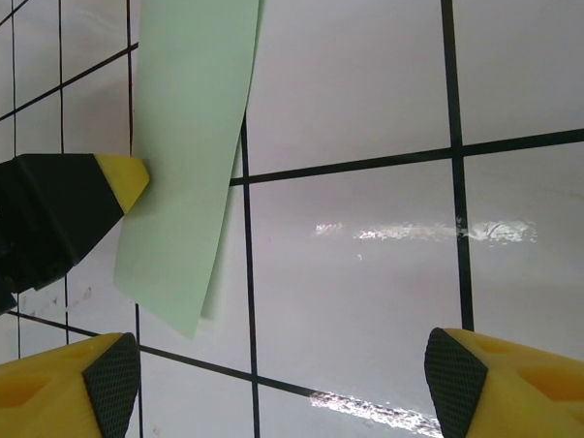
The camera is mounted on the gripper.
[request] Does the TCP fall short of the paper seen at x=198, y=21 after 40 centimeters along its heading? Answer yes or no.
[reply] No
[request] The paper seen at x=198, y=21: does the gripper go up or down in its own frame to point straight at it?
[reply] Up
